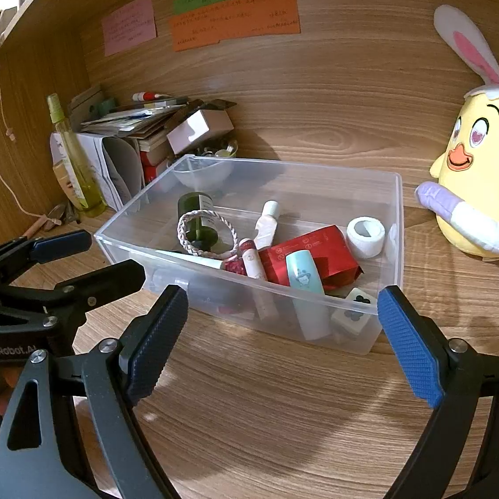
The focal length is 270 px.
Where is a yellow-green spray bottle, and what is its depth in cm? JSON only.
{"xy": [74, 159], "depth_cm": 32.7}
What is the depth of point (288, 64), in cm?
32.0
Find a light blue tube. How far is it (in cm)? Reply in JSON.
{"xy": [305, 272], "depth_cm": 21.3}
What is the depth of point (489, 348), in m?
0.162
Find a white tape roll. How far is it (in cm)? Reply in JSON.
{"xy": [366, 236], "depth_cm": 27.0}
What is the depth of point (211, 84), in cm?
37.1
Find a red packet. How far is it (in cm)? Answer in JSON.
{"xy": [317, 252], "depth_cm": 24.3}
